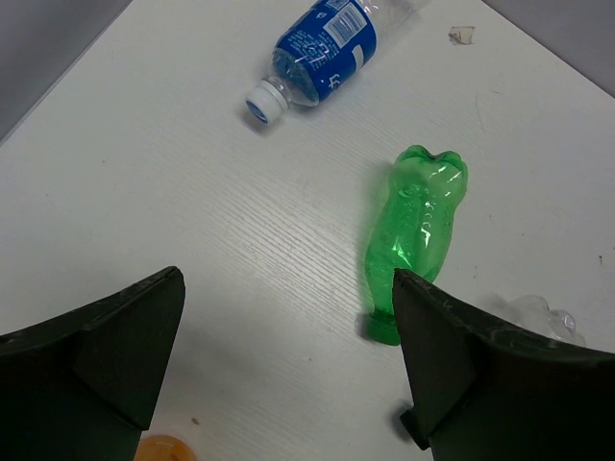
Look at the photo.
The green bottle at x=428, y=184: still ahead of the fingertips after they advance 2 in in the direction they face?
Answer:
yes
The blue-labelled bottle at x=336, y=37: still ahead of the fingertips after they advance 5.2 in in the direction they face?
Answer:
yes
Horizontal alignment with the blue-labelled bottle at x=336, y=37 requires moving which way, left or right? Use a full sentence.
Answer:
From the hand's current position, the blue-labelled bottle at x=336, y=37 is to the right.
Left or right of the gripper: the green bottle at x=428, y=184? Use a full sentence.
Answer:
The green bottle at x=428, y=184 is positioned to the gripper's right.
